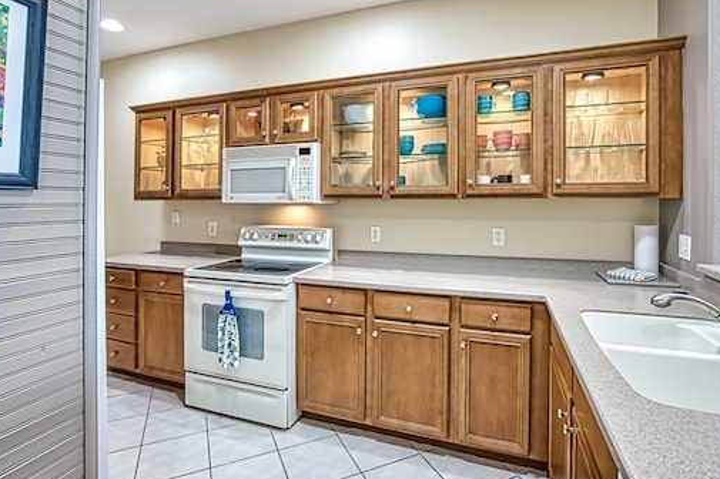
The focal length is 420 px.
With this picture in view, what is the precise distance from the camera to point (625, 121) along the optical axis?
2147 mm

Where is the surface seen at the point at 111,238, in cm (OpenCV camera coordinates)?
(-237, -1, 408)

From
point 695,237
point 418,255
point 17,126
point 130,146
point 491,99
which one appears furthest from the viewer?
point 130,146

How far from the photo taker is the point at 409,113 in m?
2.57

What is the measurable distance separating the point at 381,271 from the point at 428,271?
0.31m

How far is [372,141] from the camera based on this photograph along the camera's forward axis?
2.64 metres

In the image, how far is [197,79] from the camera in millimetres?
3586

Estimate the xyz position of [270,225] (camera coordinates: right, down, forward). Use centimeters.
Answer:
(-69, -11, 323)

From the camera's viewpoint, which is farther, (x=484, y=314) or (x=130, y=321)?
(x=130, y=321)

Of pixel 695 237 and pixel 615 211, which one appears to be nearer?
pixel 695 237

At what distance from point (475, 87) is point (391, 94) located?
0.51 meters

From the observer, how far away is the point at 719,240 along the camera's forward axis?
1648 millimetres

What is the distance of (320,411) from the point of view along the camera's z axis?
2.52 m

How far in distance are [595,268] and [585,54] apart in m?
1.20

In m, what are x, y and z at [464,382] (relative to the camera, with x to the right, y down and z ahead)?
(0.54, 0.74, 2.17)

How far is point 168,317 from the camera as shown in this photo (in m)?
2.98

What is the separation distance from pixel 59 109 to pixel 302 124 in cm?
186

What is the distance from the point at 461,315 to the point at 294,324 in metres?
1.00

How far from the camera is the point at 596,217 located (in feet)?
7.97

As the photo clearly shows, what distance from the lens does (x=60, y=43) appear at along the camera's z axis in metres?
1.08

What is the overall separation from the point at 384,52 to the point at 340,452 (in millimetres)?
2551

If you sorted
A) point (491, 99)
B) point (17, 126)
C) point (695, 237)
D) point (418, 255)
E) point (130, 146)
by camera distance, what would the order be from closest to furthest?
1. point (17, 126)
2. point (695, 237)
3. point (491, 99)
4. point (418, 255)
5. point (130, 146)

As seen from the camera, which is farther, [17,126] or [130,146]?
[130,146]
